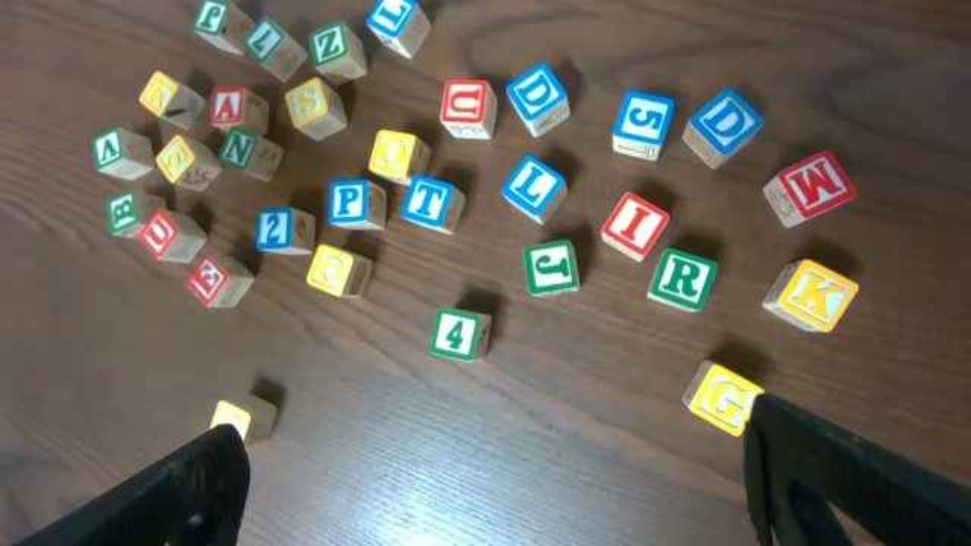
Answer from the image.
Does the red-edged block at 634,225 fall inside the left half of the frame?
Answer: no
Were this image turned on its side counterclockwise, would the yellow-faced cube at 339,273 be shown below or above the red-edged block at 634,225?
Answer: below
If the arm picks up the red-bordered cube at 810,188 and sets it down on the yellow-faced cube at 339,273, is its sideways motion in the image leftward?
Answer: yes
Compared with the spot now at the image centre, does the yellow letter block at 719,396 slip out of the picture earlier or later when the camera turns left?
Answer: earlier
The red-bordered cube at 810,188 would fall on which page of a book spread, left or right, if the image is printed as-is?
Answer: right
